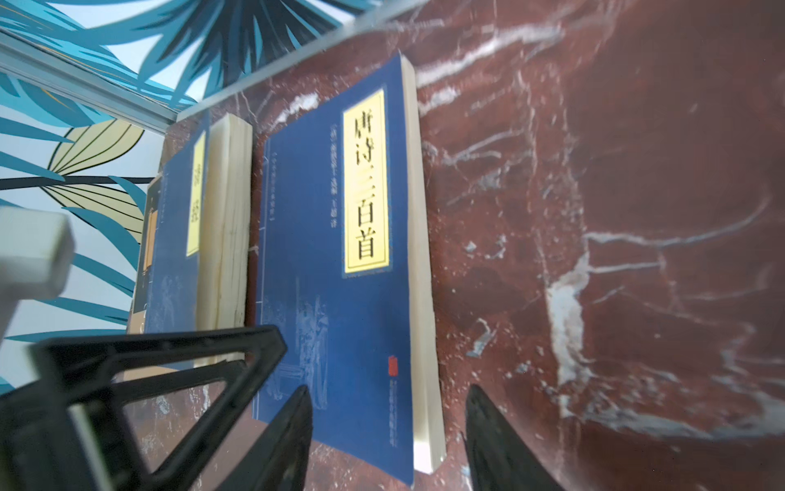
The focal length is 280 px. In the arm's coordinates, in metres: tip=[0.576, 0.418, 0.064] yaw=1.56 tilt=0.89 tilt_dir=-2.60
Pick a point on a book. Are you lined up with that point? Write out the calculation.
Book: at (344, 260)
Spot straight below the gripper: (418, 385)
Gap right in the picture ~ -0.045 m
Gap up in the picture ~ 0.055 m
Picture right, in the arm's axes = (cos(yaw), sin(yaw)) = (cos(1.56), sin(1.56)) = (0.011, 1.000)
Picture up, in the arm's axes = (-sin(yaw), cos(yaw)) = (-1.000, 0.011)
Move = gap right * picture right + gap up * picture up = -0.045 * (0.011, 1.000) + 0.055 * (-1.000, 0.011) = (-0.055, -0.044) m
Target = tip + move = (0.576, 0.418) + (-0.055, -0.044) = (0.521, 0.374) m
Distance to move = sqrt((-0.055)**2 + (-0.044)**2) = 0.070 m
Lined up (within 0.02 m)? 0.070 >= 0.02, so no
